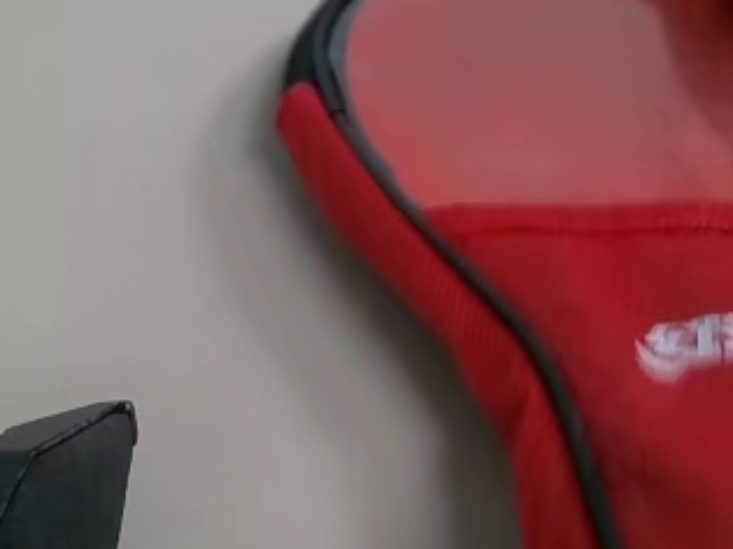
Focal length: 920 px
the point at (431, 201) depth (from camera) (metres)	0.176
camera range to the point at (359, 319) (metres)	0.185
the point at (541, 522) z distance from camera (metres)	0.127
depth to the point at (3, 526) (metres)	0.068
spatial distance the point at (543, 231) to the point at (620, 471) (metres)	0.050
